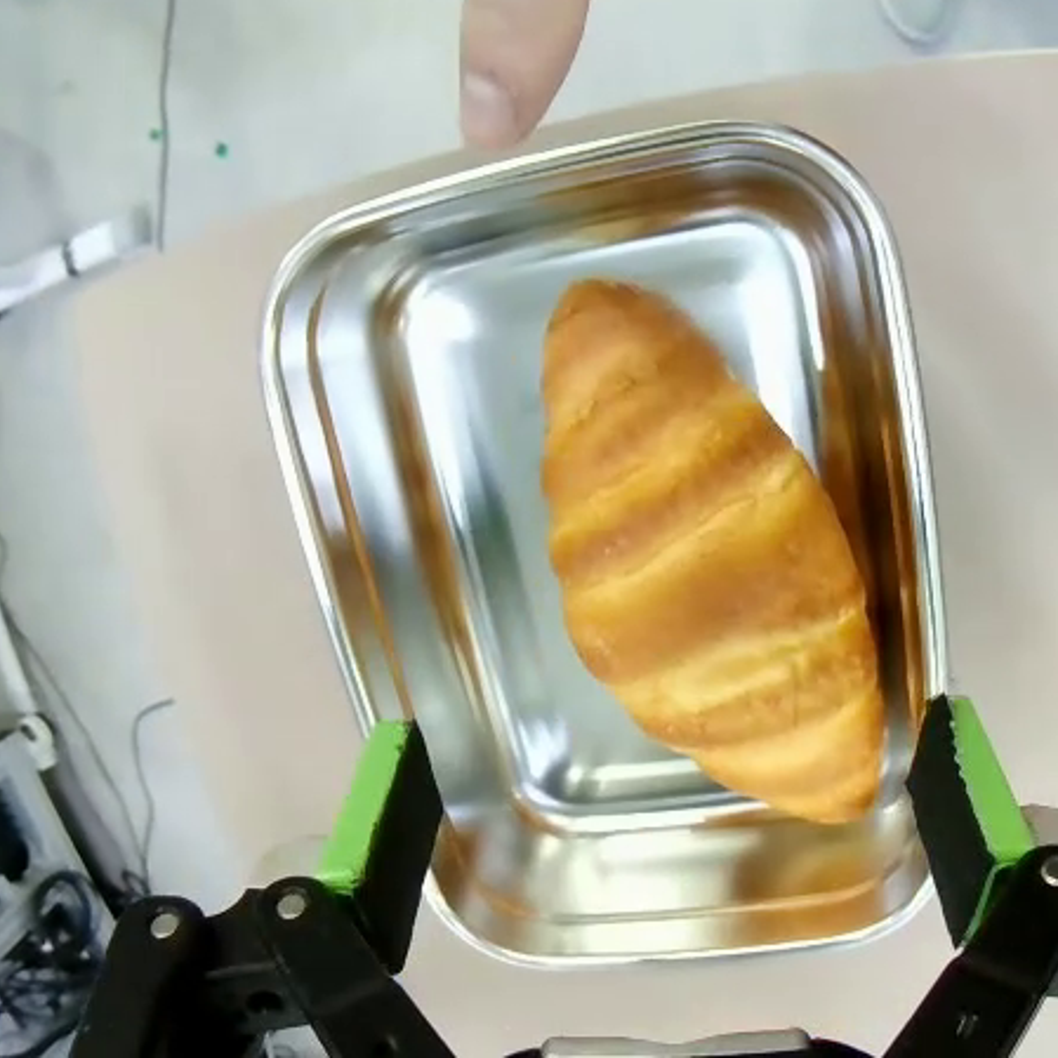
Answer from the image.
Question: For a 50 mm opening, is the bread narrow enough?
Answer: Nope.

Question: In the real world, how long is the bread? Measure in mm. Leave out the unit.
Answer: 114

